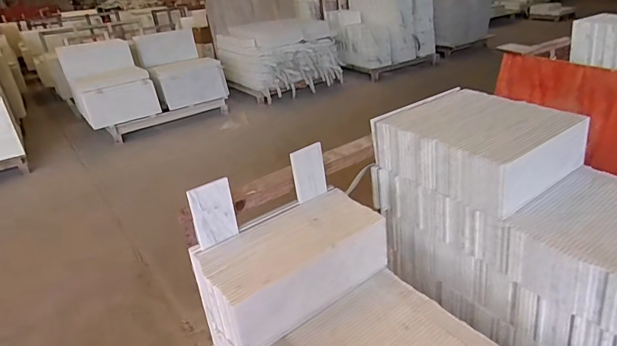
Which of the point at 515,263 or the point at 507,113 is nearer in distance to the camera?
the point at 515,263

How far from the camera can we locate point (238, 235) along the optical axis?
1.001 meters

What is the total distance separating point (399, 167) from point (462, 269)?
34.6 centimetres

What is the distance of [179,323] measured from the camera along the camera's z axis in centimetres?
178.6

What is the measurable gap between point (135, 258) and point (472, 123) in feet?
6.243

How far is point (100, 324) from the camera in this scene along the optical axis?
6.330 ft

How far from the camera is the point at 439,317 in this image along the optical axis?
0.938 m

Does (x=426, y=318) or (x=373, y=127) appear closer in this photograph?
(x=426, y=318)

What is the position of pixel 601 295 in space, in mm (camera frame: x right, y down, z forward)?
(625, 262, 858)

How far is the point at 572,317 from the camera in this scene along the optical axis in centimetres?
92.8

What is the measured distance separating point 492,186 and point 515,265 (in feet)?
0.691

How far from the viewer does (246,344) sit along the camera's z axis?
0.860m

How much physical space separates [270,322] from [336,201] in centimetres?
38.2

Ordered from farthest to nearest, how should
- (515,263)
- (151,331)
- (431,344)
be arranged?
(151,331)
(515,263)
(431,344)

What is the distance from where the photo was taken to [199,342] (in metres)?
1.690

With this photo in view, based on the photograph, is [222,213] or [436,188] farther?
[436,188]

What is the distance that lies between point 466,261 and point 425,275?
17.2cm

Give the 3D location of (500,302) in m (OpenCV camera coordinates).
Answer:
(0.519, 0.351, 1.085)

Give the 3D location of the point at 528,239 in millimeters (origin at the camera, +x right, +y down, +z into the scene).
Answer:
(528, 159, 964)

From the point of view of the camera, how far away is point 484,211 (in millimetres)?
1027

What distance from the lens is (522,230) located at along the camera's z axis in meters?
0.975

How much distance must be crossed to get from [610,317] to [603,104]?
944 mm

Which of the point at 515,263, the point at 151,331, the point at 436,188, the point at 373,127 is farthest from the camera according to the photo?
the point at 151,331
